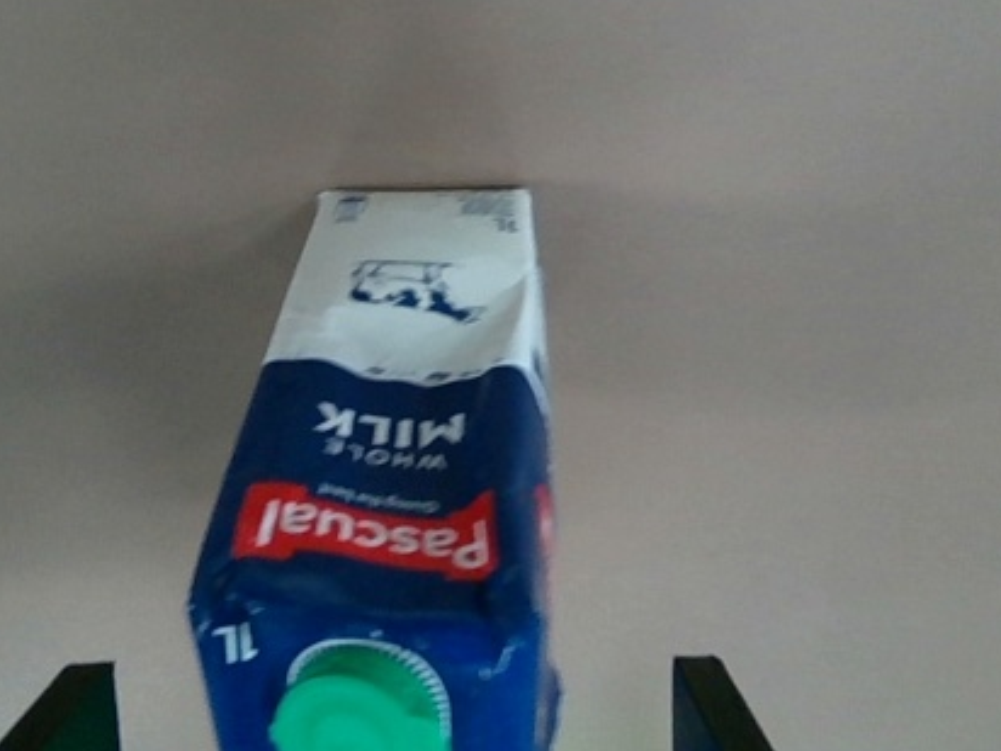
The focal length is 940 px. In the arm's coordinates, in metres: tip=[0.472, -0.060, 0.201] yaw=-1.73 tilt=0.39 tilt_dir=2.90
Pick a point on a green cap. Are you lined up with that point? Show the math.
Green cap: at (363, 723)
Spot straight below the gripper: (405, 572)
Gap right in the image ≈ -0.006 m
Gap up in the image ≈ -0.013 m
Image right, in the arm's axes = (cos(yaw), sin(yaw)) = (cos(-1.73), sin(-1.73)) = (-0.159, -0.987)
Image up, in the arm's axes = (-sin(yaw), cos(yaw)) = (0.987, -0.159)
Move = gap right · image right + gap up · image up = -0.006 · (-0.159, -0.987) + (-0.013) · (0.987, -0.159) = (-0.012, 0.008) m
Goal = tip + move = (0.472, -0.060) + (-0.012, 0.008) = (0.460, -0.052) m
Length of the move = √((-0.012)² + 0.008²) = 0.014 m
Lined up (within 0.02 m)? 0.014 < 0.02, so yes
